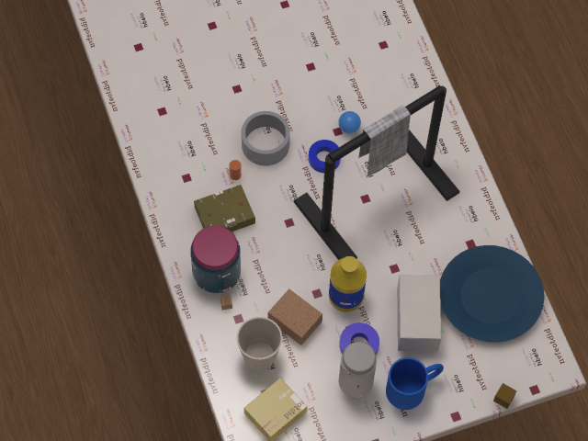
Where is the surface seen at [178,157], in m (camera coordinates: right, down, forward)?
(-0.217, -0.118, 3.220)

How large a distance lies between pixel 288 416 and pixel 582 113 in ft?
5.253

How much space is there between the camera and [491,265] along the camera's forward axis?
10.259ft

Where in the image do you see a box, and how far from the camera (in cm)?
(418, 312), 302.4 cm

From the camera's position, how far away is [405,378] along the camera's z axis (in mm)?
3032

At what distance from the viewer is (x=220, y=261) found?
300.4cm

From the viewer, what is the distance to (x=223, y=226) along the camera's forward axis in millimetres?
3129

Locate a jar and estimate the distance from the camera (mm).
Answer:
[357,369], 2907 mm

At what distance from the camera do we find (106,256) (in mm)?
4075

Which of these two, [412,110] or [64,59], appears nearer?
[412,110]

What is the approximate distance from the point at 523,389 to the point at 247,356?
1.623 feet

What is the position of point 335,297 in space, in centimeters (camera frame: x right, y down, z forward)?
(7.4, 13.7, 304.8)

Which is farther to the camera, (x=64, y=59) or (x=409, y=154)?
(x=64, y=59)

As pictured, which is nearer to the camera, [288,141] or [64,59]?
[288,141]

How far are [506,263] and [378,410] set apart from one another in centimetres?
36.9

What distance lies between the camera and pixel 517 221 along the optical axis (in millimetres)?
4131

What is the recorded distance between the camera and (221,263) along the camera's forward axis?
9.851ft

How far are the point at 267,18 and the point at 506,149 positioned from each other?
105.9cm

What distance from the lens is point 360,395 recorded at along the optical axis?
9.865 feet
